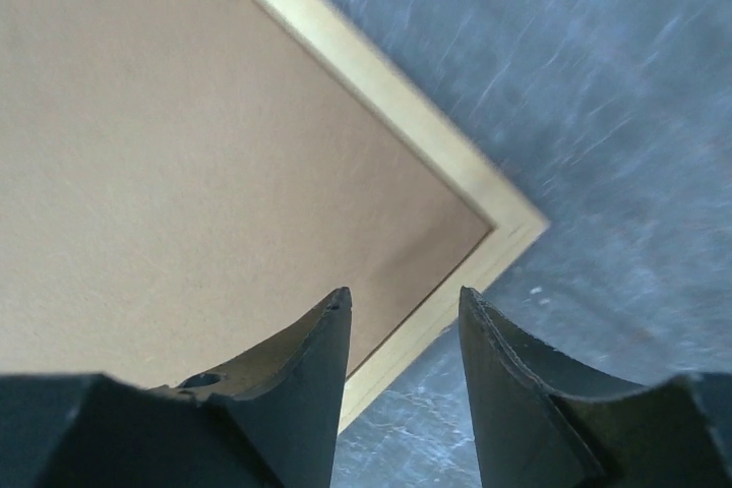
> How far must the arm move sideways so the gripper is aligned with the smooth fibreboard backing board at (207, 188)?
Left 78 mm
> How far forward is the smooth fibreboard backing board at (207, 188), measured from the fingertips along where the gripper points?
~45 mm
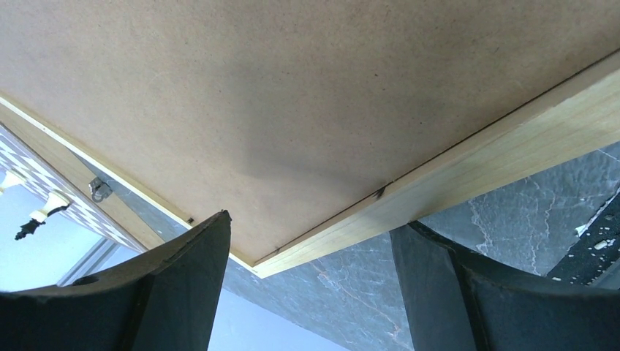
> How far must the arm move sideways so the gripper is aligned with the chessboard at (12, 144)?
Left 294 mm
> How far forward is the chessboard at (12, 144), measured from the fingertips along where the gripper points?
~141 mm
